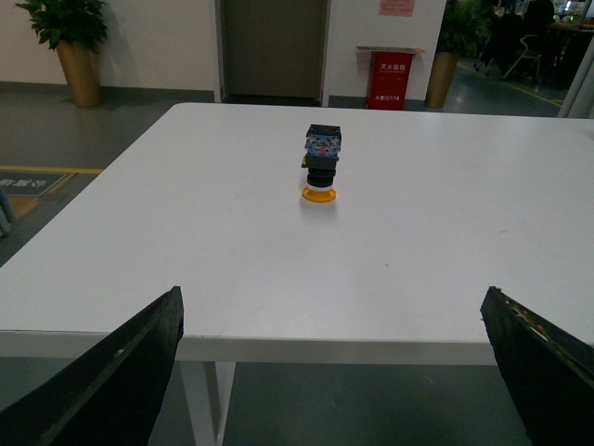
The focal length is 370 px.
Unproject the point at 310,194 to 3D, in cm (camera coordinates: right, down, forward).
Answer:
(1.5, -3.8, 42.1)

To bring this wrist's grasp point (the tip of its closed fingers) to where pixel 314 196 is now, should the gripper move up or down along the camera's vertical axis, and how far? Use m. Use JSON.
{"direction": "up", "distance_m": 0.057}

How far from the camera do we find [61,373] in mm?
67

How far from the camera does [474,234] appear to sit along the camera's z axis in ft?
1.226

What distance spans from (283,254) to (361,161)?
0.849ft

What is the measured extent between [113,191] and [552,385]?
44.6 cm

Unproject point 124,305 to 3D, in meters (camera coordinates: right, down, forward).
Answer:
(-0.125, 0.056, 0.269)

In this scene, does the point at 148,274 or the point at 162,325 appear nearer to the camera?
the point at 162,325

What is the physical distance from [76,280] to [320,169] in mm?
254

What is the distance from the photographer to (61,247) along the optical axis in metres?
0.327

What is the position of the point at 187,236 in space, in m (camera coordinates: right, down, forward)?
(-0.104, 0.008, 0.351)

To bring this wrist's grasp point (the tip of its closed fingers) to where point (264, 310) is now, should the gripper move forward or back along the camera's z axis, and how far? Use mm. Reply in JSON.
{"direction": "forward", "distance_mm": 167}

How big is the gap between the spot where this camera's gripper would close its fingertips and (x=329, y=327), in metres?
0.162

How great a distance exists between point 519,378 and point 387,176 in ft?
1.391

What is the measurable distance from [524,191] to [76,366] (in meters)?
0.524

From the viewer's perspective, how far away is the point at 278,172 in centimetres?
49.0

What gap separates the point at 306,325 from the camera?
10.13 inches

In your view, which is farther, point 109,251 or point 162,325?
point 109,251

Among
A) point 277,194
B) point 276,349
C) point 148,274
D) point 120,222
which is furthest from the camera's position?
point 277,194

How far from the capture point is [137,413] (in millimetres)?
79

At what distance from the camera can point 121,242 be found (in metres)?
0.338

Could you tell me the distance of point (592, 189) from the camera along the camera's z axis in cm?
48.0

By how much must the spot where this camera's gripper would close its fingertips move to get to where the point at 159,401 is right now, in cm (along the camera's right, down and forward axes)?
(-4.2, 2.0, -1.3)

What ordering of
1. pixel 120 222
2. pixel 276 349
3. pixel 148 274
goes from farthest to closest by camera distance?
pixel 120 222 > pixel 148 274 > pixel 276 349

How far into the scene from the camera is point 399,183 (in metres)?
0.471

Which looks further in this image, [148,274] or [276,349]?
[148,274]

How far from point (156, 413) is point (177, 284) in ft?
0.696
